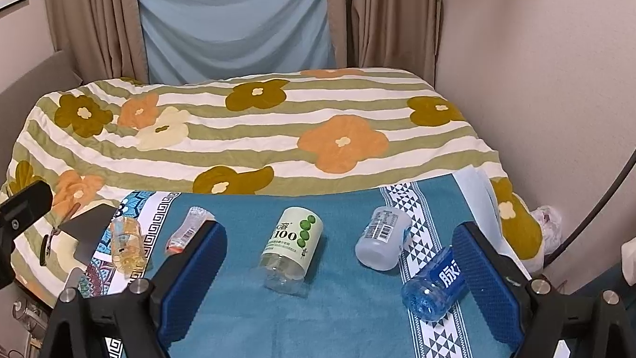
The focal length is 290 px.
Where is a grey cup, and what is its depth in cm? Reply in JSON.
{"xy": [383, 238], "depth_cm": 34.8}
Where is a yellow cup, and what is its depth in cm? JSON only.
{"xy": [125, 243], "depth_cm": 32.6}
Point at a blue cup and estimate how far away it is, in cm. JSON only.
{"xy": [432, 288], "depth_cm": 28.4}
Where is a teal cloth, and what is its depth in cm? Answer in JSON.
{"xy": [336, 342], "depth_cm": 28.7}
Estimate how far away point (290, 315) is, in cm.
31.7
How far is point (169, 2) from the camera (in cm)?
123.9
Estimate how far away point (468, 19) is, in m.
1.068
